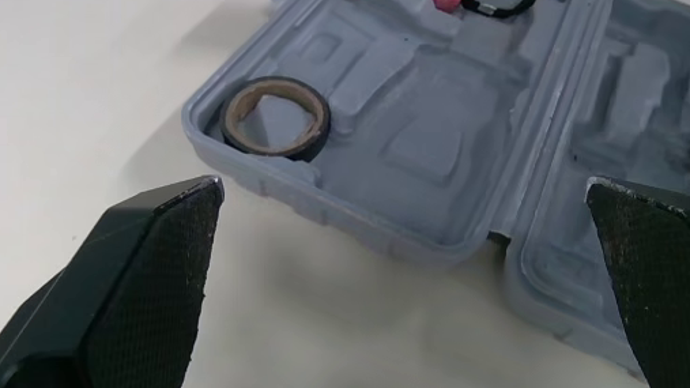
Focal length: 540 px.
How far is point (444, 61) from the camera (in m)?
0.25
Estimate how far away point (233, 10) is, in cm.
27.4
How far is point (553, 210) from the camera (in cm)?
20.1
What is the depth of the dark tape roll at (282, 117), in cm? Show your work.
Physical span ≈ 4.3 cm
Edges: (222, 109), (329, 124)
Apparent span = sqrt((329 - 222)^2 + (124 - 109)^2) = 108 px
Distance = focal length * physical span / apparent span = 540 * 4.3 / 108 = 21.5 cm
